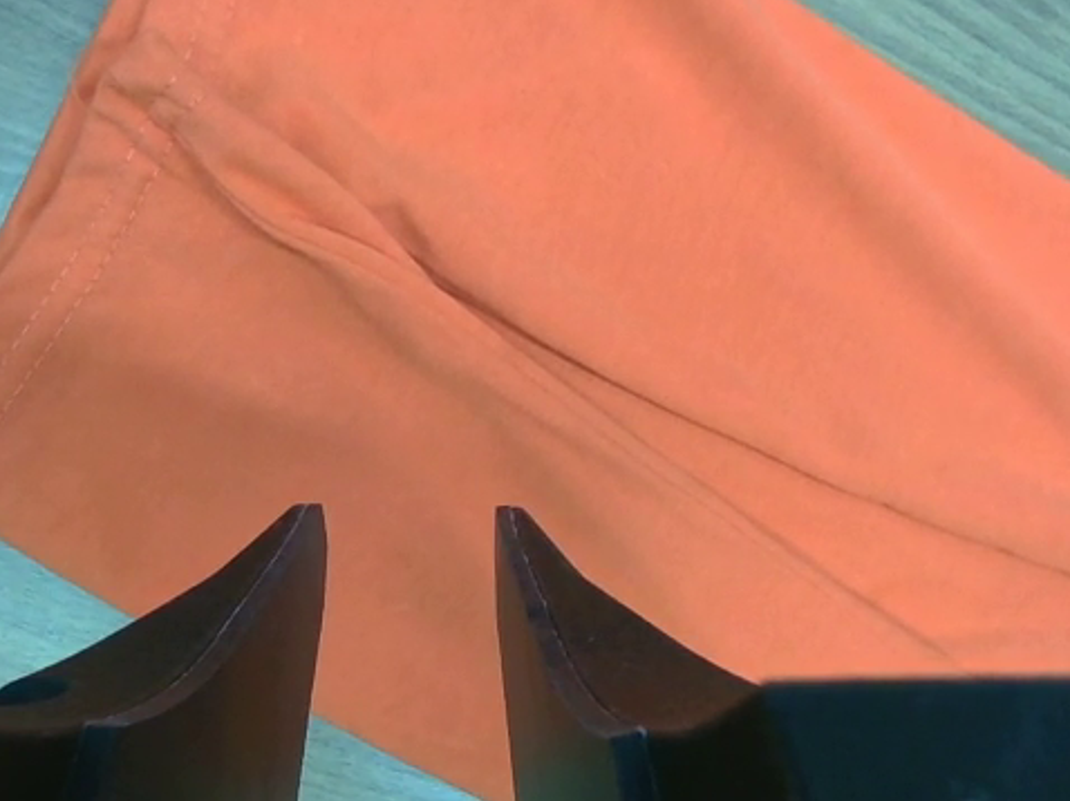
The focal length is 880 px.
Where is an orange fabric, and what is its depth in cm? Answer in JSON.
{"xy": [446, 200], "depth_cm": 21.5}
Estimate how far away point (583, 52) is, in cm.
21.8
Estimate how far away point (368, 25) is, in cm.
20.8
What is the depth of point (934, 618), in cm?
24.8
